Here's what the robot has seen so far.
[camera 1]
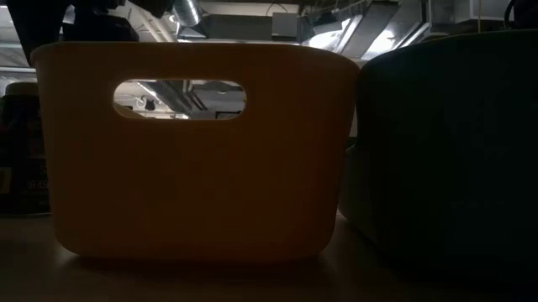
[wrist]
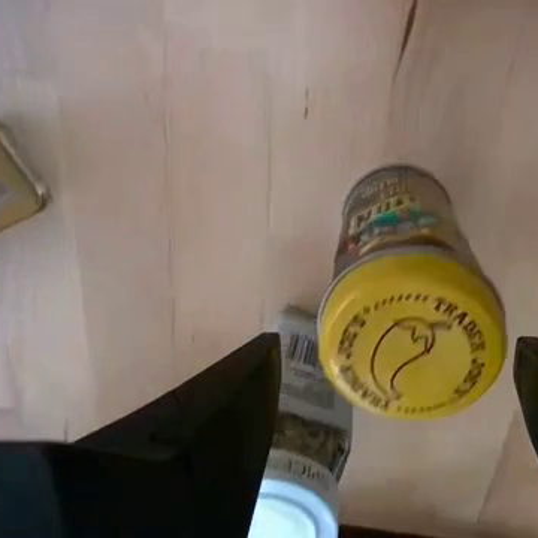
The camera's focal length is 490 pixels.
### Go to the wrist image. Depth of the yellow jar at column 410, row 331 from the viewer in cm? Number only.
12.2

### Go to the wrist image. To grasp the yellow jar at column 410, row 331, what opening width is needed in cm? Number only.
4.3

